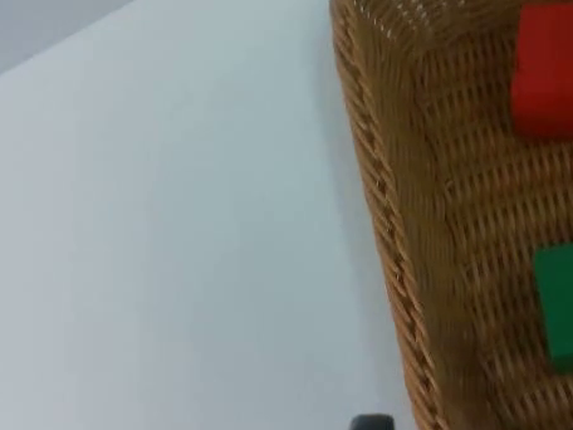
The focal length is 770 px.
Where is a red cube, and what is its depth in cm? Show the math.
Position in the image: (568, 43)
Opposite edges: (560, 137), (572, 3)
Apparent size = sqrt((572 - 560)^2 + (137 - 3)^2) = 135 px
True size ≈ 6.5 cm
Distance = focal length * true size / apparent size = 770 * 6.5 / 135 = 37.1 cm
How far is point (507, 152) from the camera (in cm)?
41.3
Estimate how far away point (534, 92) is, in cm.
36.3
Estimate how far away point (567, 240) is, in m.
0.39
